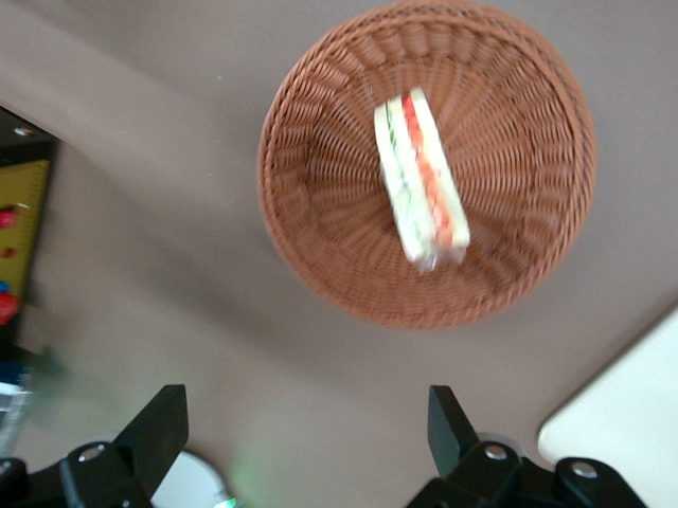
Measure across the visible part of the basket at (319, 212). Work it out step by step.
Physical size: about 28.7 cm
Edge pixels: (259, 164), (594, 164)
Apparent size = 594 - 259 = 335 px
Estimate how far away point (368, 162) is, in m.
0.402
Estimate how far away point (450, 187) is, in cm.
31.8
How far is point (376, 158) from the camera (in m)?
0.398
